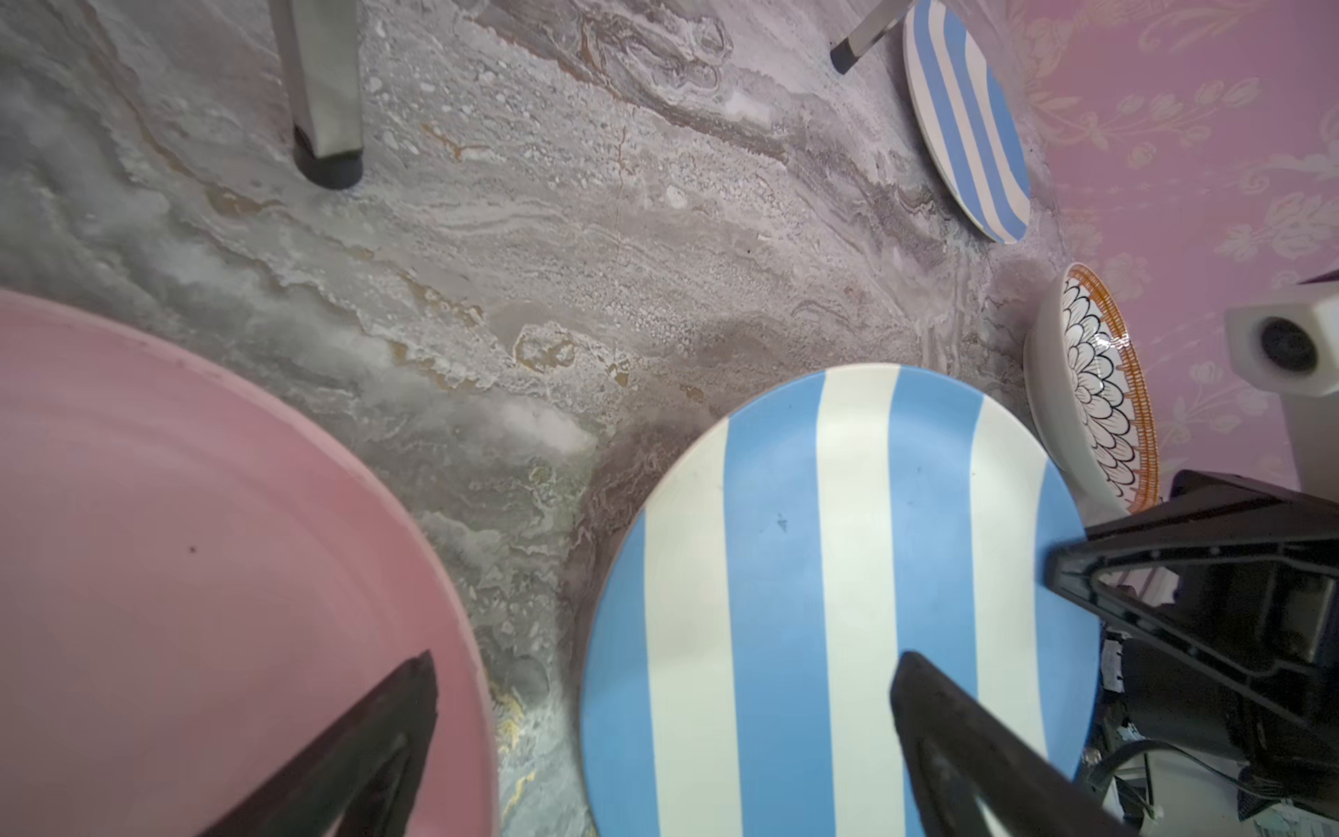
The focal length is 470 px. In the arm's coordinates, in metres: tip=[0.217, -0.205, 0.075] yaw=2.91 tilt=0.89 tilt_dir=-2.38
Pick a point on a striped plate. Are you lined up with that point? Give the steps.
Striped plate: pixel (856, 580)
Where the gripper would land if it went straight down: (552, 628)
Offset right in the picture: about 0.099 m
Offset up in the picture: about 0.011 m
Picture right, in the arm's axes = (cos(yaw), sin(yaw)) = (cos(2.91), sin(2.91)) = (-0.973, 0.230)
Picture up, in the arm's axes = (-sin(yaw), cos(yaw)) = (-0.230, -0.973)
Move = offset right * picture right + offset up * picture up = 0.099 * (-0.973, 0.230) + 0.011 * (-0.230, -0.973) = (-0.099, 0.012) m
Goal = tip + move = (0.217, -0.205) + (-0.099, 0.012) = (0.118, -0.193) m
Length of the move = sqrt((-0.099)^2 + 0.012^2) = 0.100 m
Lined up (within 0.02 m)? 0.100 >= 0.02, so no
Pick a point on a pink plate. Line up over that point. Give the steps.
Pink plate: pixel (183, 542)
Where the gripper would land if it went straight down: (552, 628)
Offset right in the picture: about -0.088 m
Offset up in the picture: about 0.024 m
Picture right, in the arm's axes = (cos(yaw), sin(yaw)) = (cos(2.91), sin(2.91)) = (-0.973, 0.230)
Picture up, in the arm's axes = (-sin(yaw), cos(yaw)) = (-0.230, -0.973)
Move = offset right * picture right + offset up * picture up = -0.088 * (-0.973, 0.230) + 0.024 * (-0.230, -0.973) = (0.080, -0.044) m
Goal = tip + move = (0.217, -0.205) + (0.080, -0.044) = (0.297, -0.249) m
Length of the move = sqrt(0.080^2 + (-0.044)^2) = 0.091 m
Lined up already (within 0.02 m)? 0.091 >= 0.02, so no
